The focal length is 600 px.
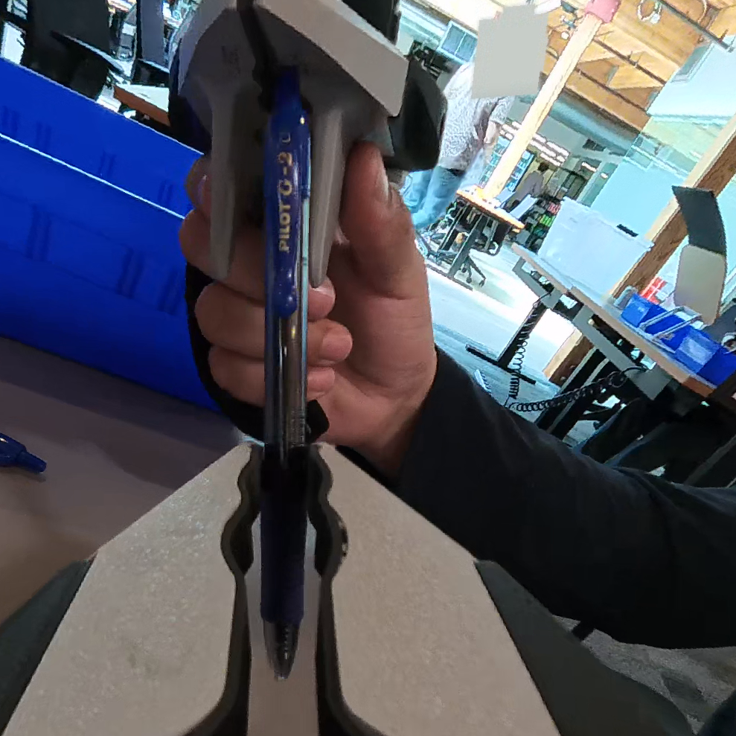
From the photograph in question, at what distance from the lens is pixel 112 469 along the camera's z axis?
0.885 ft

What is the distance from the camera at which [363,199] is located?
0.651 ft

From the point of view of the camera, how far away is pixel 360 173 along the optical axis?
194 millimetres

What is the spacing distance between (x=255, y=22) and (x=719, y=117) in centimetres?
673.1

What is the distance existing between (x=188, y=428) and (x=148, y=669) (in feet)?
0.924

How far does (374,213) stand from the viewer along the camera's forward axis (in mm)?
203

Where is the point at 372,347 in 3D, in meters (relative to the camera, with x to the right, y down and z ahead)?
(-0.002, -0.005, 0.252)

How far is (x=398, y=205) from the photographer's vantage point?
0.213 metres

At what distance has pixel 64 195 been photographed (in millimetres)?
293

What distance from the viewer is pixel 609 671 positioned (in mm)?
75

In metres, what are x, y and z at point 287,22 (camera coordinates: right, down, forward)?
(-0.017, -0.060, 0.127)

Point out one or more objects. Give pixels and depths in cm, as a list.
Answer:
- blue pen [286,190]: 13.5 cm

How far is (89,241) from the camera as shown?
0.999 feet
